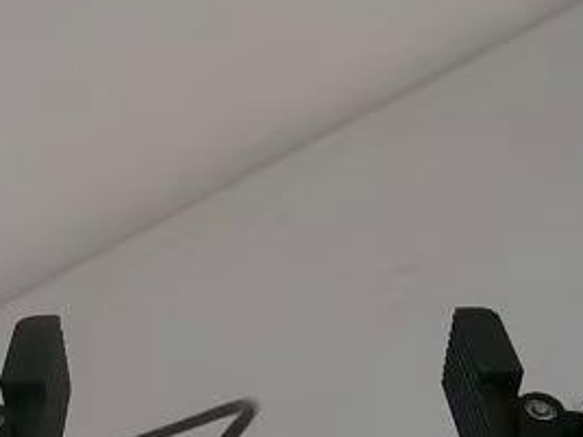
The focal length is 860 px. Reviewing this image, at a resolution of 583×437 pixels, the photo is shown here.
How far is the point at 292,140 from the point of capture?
682mm

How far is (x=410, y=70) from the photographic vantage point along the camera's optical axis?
0.739 metres

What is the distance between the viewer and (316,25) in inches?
26.36

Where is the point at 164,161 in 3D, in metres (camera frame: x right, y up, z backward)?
(-0.092, 0.040, -0.614)

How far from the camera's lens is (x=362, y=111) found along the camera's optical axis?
0.717 metres

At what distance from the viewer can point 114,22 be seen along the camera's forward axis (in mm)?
570

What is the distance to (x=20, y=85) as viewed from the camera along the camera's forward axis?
53.9 centimetres

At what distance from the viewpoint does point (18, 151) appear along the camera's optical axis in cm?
54.6

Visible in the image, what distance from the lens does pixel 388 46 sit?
2.353 ft

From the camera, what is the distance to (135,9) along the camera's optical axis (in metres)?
0.578
